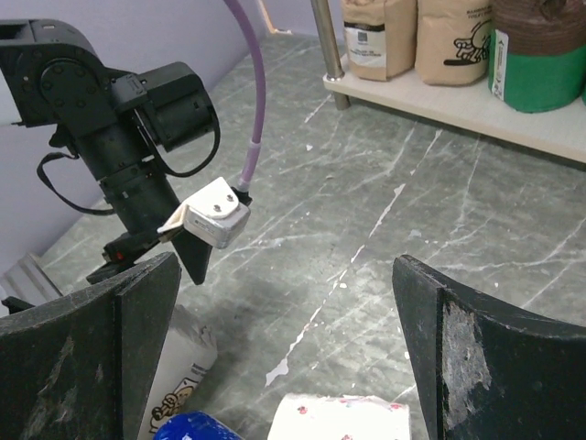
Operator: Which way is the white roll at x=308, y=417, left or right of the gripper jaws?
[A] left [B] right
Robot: [B]
